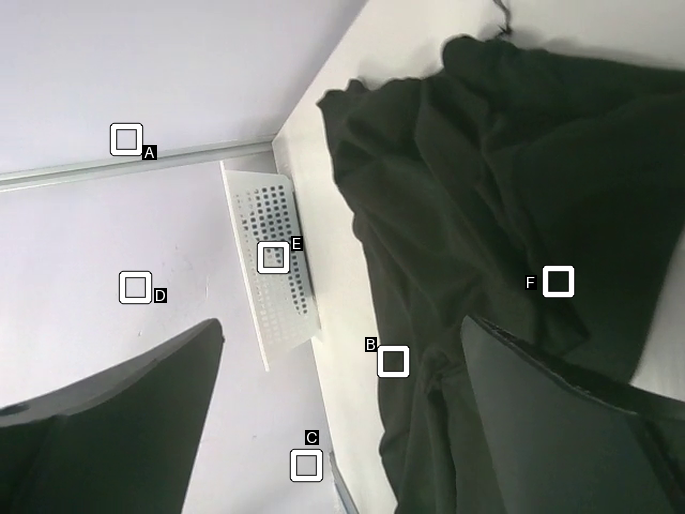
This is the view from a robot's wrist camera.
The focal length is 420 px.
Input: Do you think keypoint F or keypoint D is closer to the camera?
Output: Keypoint F.
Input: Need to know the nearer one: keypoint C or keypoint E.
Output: Keypoint E.
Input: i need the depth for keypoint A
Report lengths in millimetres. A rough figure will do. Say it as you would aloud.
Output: Six hundred thirty-seven millimetres.
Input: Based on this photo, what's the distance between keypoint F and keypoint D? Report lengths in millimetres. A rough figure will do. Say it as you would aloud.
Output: Eight hundred fifty-two millimetres.
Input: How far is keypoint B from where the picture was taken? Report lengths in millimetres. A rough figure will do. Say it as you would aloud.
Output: Three hundred thirty-seven millimetres.
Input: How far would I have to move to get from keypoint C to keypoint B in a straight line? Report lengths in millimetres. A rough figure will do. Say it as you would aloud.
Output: Eight hundred six millimetres.
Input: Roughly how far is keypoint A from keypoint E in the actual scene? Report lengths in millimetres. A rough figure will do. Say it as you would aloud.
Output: Two hundred ninety-one millimetres.
